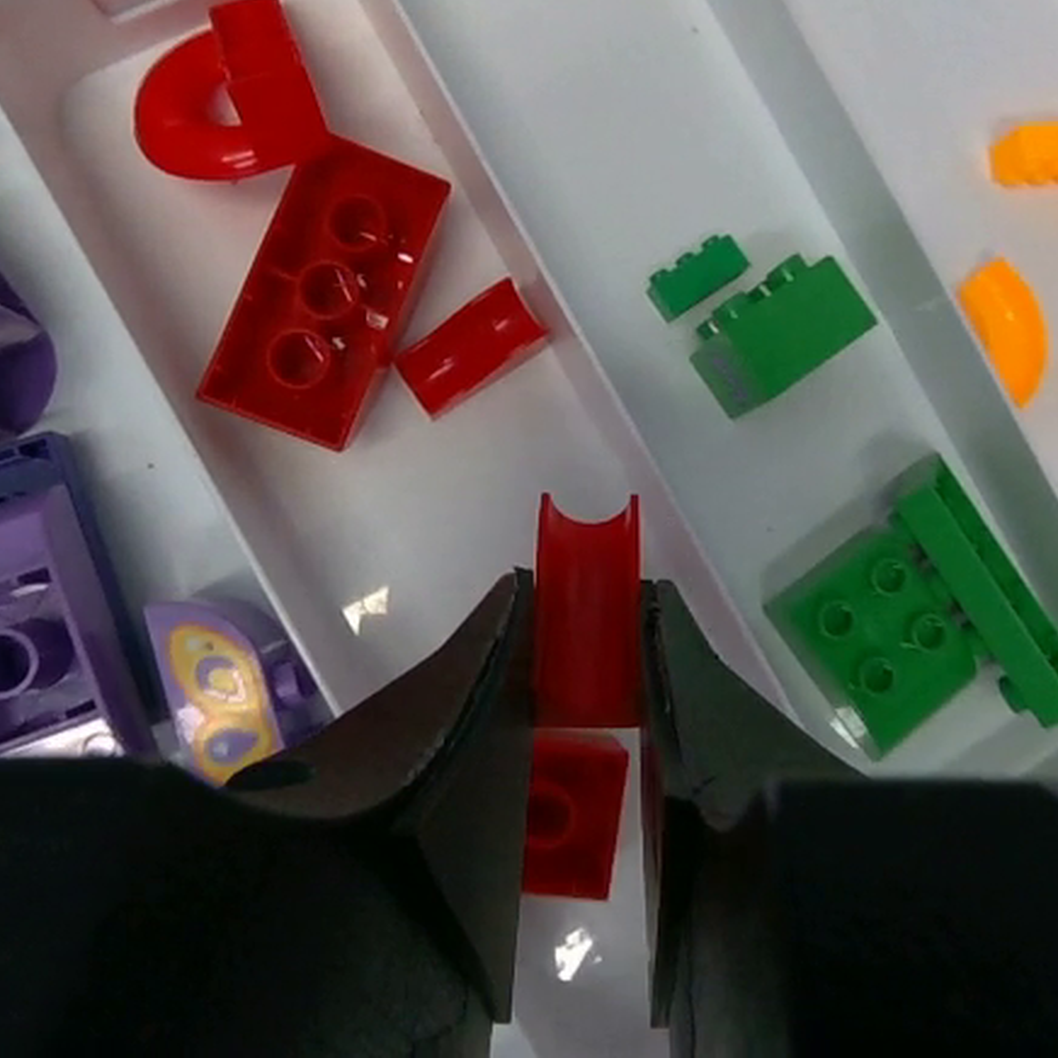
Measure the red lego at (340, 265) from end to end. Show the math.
Real size ≈ 6.4 cm
Opposite edges: (272, 425), (387, 158)
Size in pixels = sqrt((387 - 272)^2 + (425 - 158)^2) = 291 px
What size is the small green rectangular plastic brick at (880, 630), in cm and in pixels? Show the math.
Real size ≈ 4.3 cm
Opposite edges: (825, 558), (938, 707)
Size in pixels = sqrt((938 - 825)^2 + (707 - 558)^2) = 187 px
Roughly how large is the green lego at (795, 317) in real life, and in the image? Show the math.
Real size ≈ 4.1 cm
Opposite edges: (704, 382), (847, 281)
Size in pixels = sqrt((847 - 704)^2 + (382 - 281)^2) = 175 px
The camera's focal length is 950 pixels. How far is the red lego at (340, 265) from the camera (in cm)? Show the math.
Depth = focal length * real size / size in pixels = 950 * 6.4 / 291 = 20.9 cm
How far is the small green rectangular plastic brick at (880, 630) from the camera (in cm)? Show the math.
Depth = focal length * real size / size in pixels = 950 * 4.3 / 187 = 21.8 cm
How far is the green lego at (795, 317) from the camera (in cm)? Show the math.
Depth = focal length * real size / size in pixels = 950 * 4.1 / 175 = 22.3 cm
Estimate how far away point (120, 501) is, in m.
0.214
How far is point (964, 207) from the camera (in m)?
0.252
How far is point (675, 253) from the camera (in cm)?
23.9
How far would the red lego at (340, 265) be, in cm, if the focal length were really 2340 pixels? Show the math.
Depth = focal length * real size / size in pixels = 2340 * 6.4 / 291 = 51.5 cm
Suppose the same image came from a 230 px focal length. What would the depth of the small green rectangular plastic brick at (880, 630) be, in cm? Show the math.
Depth = focal length * real size / size in pixels = 230 * 4.3 / 187 = 5.3 cm
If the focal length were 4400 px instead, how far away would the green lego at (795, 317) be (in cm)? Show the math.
Depth = focal length * real size / size in pixels = 4400 * 4.1 / 175 = 103.1 cm
